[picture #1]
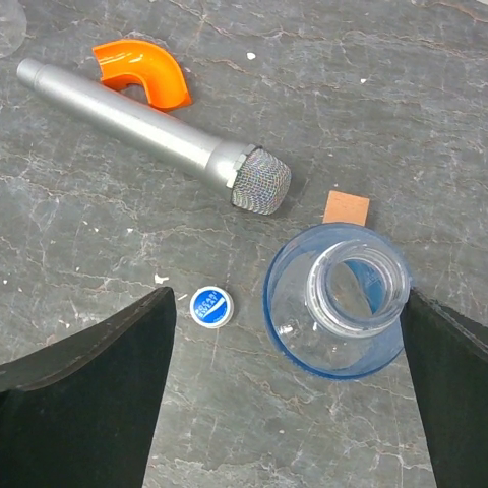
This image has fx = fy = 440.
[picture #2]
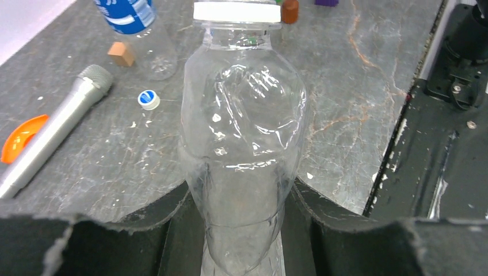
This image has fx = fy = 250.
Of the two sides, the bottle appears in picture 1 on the right.
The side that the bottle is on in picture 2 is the left.
